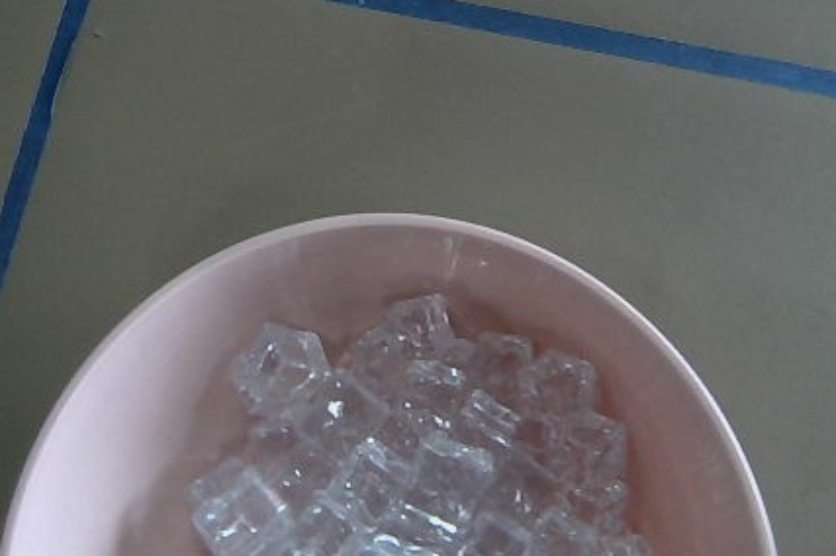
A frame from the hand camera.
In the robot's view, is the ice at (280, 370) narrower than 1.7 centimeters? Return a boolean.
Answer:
false
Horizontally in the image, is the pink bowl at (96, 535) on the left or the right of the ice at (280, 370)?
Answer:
left
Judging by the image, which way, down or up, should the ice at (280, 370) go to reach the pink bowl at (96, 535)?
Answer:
down
